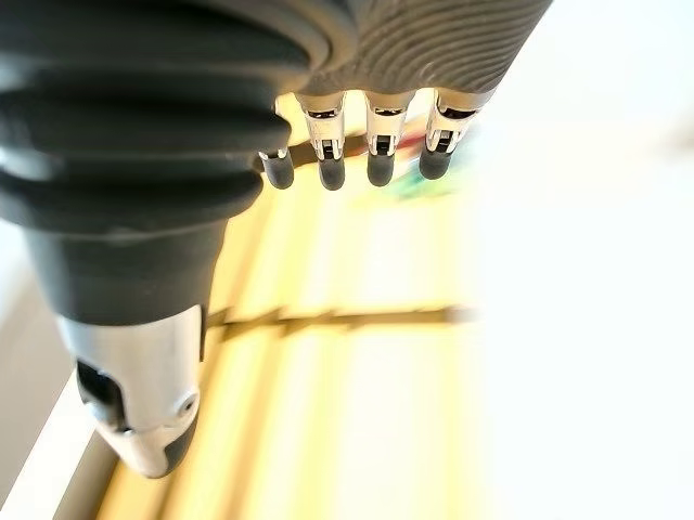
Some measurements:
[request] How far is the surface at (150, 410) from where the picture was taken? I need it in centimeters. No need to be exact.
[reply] 7 cm.
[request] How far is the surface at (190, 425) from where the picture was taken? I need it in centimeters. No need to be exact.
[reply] 8 cm.
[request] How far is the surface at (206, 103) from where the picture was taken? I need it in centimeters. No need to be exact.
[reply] 5 cm.
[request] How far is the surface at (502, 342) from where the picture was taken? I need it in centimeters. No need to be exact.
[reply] 24 cm.
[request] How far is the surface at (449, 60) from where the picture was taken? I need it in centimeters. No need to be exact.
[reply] 8 cm.
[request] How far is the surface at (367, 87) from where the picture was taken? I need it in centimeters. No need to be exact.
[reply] 9 cm.
